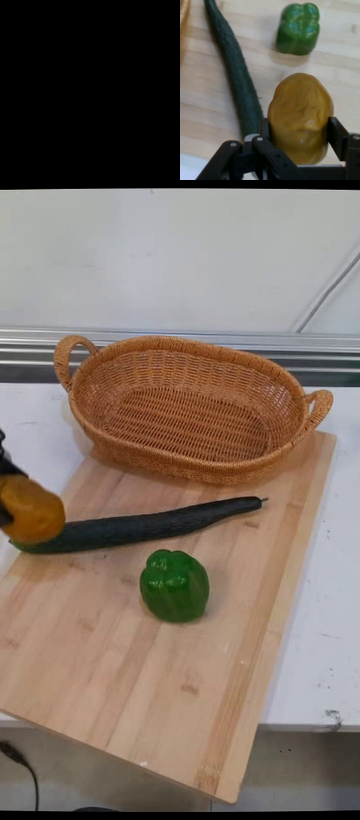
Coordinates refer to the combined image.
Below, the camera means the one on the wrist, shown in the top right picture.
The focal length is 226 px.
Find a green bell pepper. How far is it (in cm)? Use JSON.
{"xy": [298, 28], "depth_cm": 32.2}
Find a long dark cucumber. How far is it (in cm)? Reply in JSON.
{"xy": [235, 73], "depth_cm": 34.2}
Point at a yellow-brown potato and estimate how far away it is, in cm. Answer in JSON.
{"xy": [300, 116], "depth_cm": 16.2}
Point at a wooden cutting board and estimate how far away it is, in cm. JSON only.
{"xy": [346, 79], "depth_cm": 36.9}
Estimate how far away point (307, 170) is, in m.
0.108
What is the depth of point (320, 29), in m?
0.406
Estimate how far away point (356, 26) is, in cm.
40.6
